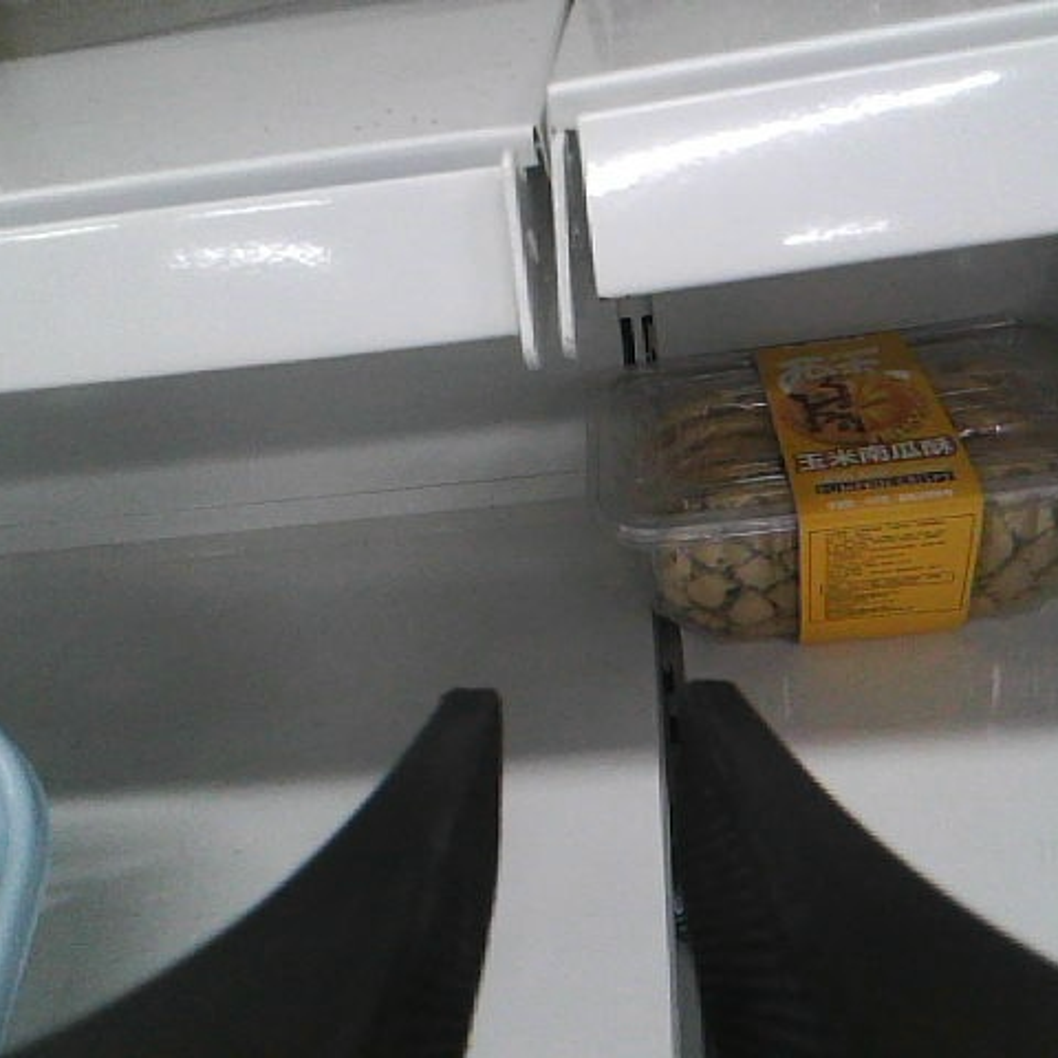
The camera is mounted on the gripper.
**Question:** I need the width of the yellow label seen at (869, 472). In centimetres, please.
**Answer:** 7.4 centimetres

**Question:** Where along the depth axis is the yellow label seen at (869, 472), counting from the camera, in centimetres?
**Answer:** 45.5 centimetres

